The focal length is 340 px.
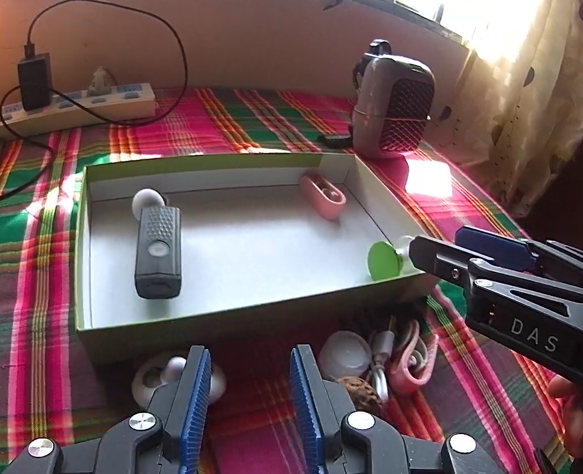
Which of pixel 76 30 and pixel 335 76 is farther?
pixel 335 76

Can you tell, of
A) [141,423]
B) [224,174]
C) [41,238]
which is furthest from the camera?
[224,174]

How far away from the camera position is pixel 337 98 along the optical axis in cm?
60.2

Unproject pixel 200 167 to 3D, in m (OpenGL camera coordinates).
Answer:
(-0.071, 0.057, -0.262)

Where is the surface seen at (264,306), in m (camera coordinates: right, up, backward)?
(-0.013, -0.034, -0.165)

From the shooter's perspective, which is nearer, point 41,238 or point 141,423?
point 141,423

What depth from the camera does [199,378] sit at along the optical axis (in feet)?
0.307

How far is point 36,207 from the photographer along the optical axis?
0.222 m

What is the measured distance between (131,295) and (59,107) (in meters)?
0.294

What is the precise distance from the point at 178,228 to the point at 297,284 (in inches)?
3.42

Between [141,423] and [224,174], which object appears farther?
[224,174]

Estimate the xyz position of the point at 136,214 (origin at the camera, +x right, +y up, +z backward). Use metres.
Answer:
(-0.108, 0.018, -0.223)

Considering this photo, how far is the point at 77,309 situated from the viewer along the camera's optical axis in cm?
13.4

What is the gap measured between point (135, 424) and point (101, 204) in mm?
214

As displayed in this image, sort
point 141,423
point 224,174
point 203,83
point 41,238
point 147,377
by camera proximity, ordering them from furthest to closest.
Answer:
1. point 203,83
2. point 224,174
3. point 41,238
4. point 147,377
5. point 141,423

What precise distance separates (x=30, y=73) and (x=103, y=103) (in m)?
0.105

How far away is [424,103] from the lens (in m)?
0.387

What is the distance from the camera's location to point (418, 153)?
49.0 centimetres

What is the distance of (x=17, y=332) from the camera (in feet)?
0.476

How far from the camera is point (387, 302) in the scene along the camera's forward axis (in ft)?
0.736

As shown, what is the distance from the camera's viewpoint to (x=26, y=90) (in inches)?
11.35

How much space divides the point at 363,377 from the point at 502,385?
0.125 metres

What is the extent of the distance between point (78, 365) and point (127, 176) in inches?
5.82
